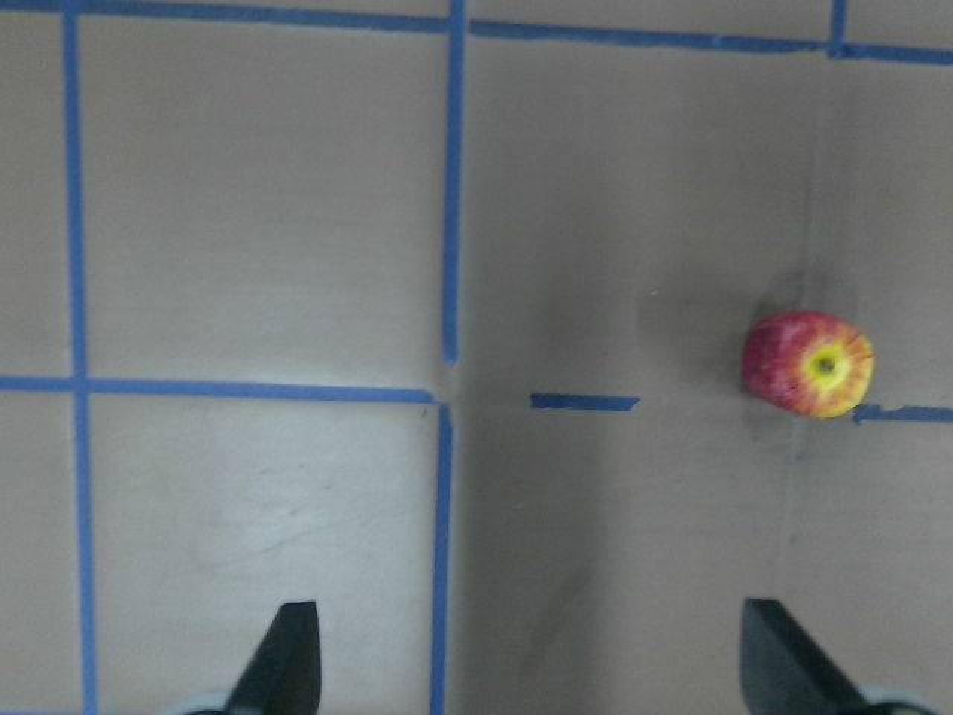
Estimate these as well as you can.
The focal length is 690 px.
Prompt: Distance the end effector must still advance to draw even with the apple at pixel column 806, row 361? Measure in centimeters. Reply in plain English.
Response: Estimated 24.9 centimeters.

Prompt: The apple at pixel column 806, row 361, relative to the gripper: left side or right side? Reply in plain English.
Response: For the apple at pixel column 806, row 361, it's right.

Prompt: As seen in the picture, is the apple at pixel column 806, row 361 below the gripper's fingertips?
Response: No.

